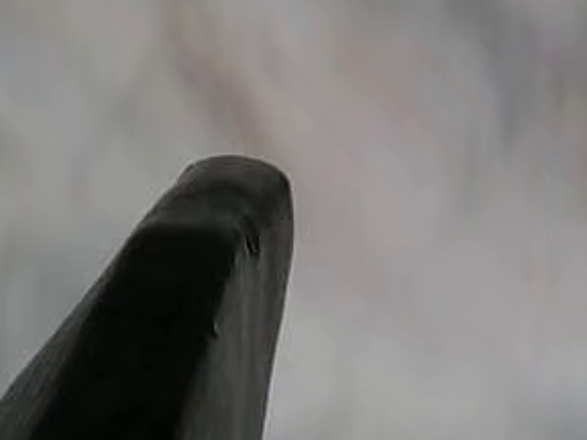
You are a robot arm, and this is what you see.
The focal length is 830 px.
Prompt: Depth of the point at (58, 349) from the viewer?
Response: approx. 6.7 centimeters

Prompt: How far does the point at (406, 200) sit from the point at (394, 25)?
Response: approx. 13.7 centimeters

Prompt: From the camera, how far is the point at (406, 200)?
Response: approx. 64.4 centimeters

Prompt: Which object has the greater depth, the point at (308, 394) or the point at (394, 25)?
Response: the point at (308, 394)

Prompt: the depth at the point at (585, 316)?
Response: approx. 62.1 centimeters

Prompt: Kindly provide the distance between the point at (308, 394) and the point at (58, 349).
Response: approx. 66.2 centimeters

